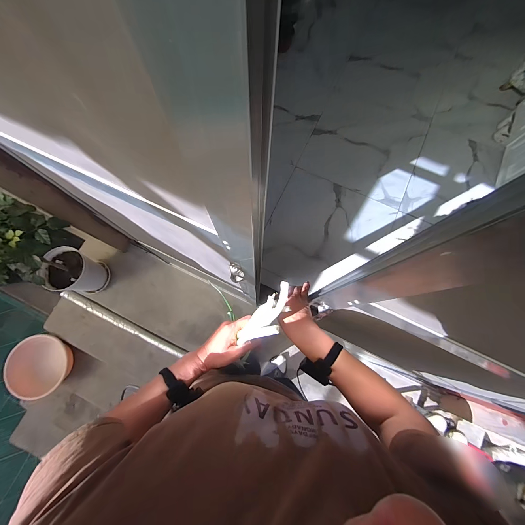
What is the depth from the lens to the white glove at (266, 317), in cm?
47.9
